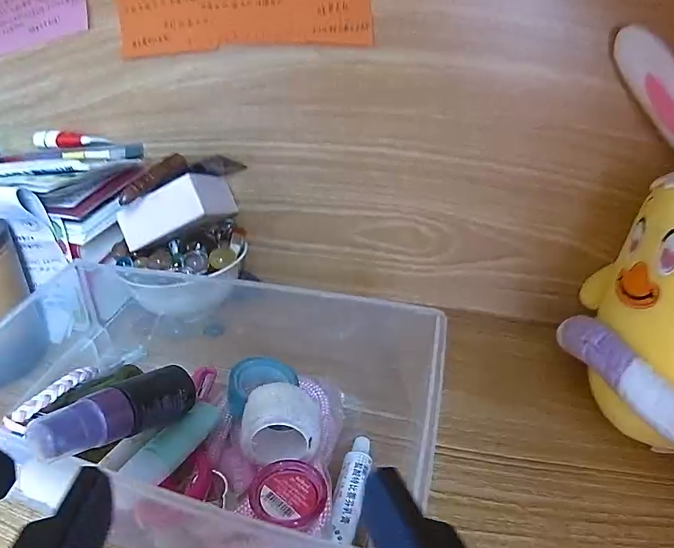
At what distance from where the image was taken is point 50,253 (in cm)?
32.8

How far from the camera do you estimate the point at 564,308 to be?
1.272 feet

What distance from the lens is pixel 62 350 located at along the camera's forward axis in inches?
11.72

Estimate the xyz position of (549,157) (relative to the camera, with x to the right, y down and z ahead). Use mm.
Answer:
(164, -92, 337)

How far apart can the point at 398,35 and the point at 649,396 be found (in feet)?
0.915

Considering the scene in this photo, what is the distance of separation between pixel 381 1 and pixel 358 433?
0.965 feet

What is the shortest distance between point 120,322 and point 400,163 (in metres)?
0.249

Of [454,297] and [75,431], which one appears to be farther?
[454,297]

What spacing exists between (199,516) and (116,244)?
10.84 inches

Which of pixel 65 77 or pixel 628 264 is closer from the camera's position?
pixel 628 264

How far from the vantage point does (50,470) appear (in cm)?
17.4

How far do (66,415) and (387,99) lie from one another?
299 millimetres

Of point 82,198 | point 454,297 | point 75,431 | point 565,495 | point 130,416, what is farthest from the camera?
point 454,297

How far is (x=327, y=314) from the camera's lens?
28.5 cm

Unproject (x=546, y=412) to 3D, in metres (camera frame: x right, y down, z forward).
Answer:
(0.148, 0.088, 0.304)

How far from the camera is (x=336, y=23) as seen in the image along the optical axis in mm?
325

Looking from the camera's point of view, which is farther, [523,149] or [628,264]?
[523,149]

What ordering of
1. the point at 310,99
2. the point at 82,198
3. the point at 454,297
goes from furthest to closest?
1. the point at 454,297
2. the point at 310,99
3. the point at 82,198

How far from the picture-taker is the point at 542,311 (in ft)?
1.291

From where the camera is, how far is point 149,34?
13.69 inches

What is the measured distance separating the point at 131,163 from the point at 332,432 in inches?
10.40

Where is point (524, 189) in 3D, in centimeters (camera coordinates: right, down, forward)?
(14.7, -6.9, 35.3)

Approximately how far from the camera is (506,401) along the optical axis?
1.024ft
